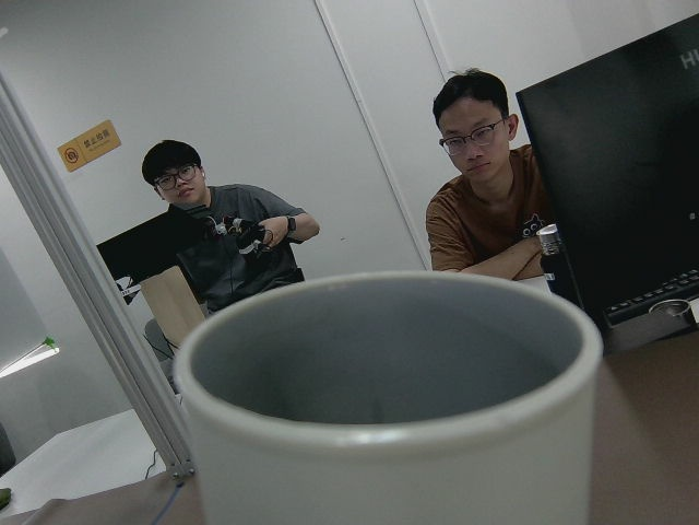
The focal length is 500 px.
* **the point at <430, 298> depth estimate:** 133 mm
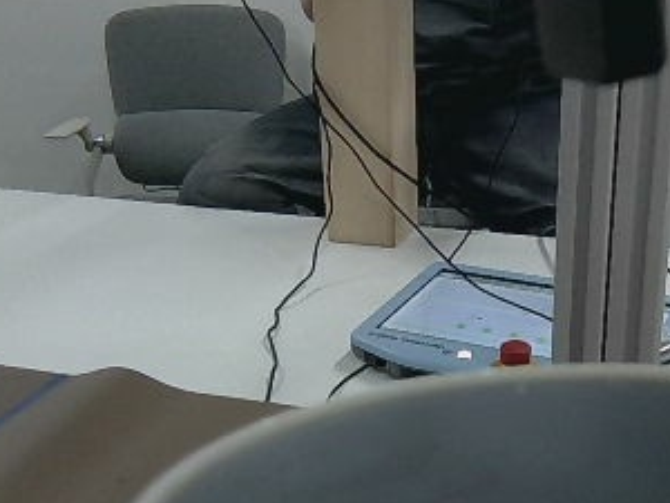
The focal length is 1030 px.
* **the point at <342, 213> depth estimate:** 1324 mm
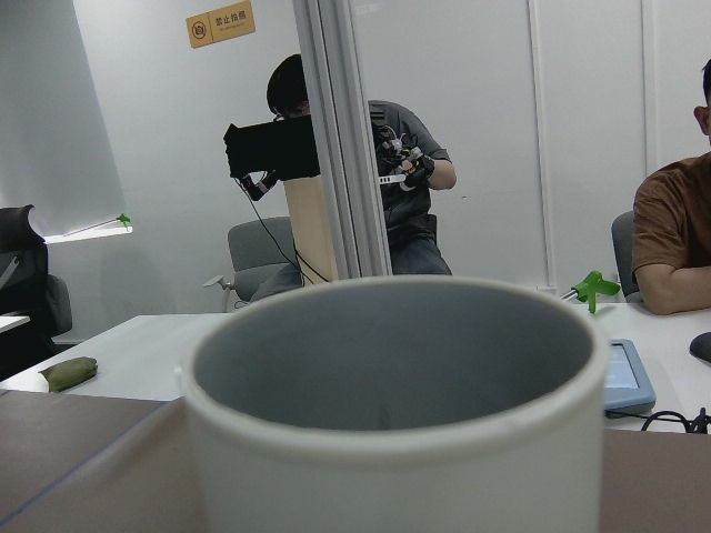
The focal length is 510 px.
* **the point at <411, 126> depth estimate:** 1742 mm
